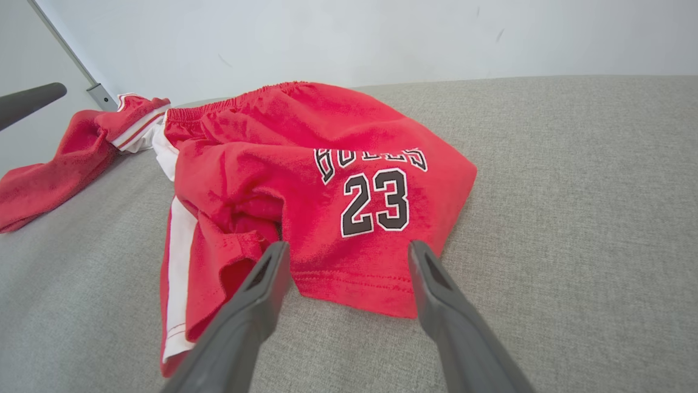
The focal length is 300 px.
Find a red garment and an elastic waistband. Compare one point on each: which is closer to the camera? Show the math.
Red garment: pixel (303, 159), depth ~ 16.7 cm
Elastic waistband: pixel (182, 116), depth ~ 30.7 cm
Comparison: 16.7 < 30.7
Answer: red garment
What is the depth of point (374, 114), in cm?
23.8
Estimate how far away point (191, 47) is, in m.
0.668
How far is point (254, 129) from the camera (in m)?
0.267
